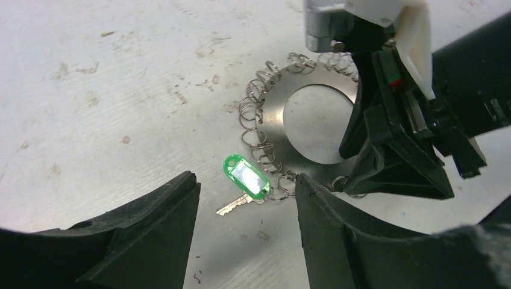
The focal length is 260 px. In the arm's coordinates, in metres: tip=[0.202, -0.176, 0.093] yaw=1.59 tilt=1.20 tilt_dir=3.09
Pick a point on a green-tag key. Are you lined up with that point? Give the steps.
Green-tag key: at (246, 176)
Spot straight below the gripper: (229, 196)
Offset right in the image ~ 0.013 m
Offset up in the image ~ 0.018 m
Image right, in the arm's axes = (cos(yaw), sin(yaw)) = (cos(1.59), sin(1.59)) = (-0.019, 1.000)
Image up, in the arm's axes = (-sin(yaw), cos(yaw)) = (-1.000, -0.019)
Move = offset right * image right + offset up * image up = 0.013 * (-0.019, 1.000) + 0.018 * (-1.000, -0.019) = (-0.018, 0.013) m
Goal = tip + move = (0.202, -0.176) + (-0.018, 0.013) = (0.184, -0.163) m
Length of the move = sqrt((-0.018)**2 + 0.013**2) = 0.022 m
Lined up (within 0.02 m)? 0.022 >= 0.02, so no
